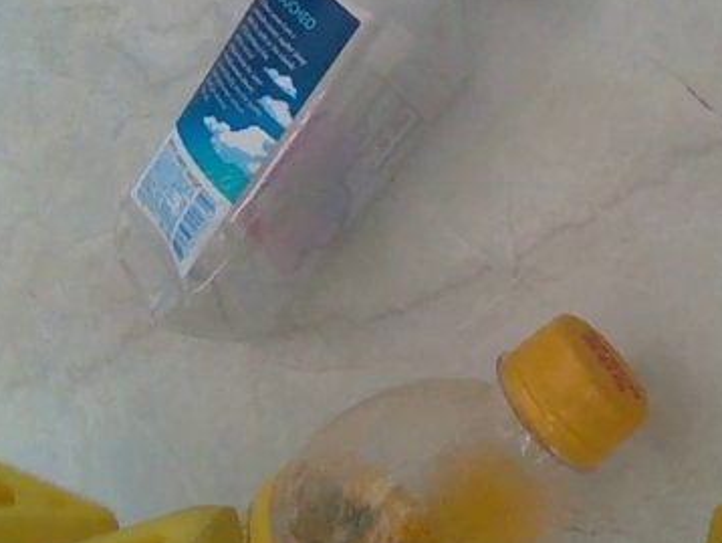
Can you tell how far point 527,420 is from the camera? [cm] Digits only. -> 16.4
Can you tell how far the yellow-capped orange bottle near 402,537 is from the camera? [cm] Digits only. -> 17.3
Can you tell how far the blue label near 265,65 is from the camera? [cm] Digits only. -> 22.0
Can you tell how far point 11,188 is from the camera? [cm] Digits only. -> 41.9
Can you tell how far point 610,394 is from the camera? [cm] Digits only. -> 15.7
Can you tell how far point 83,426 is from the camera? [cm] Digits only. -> 34.4
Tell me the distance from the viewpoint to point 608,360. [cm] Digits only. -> 16.0
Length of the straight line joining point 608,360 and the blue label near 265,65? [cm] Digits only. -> 12.3
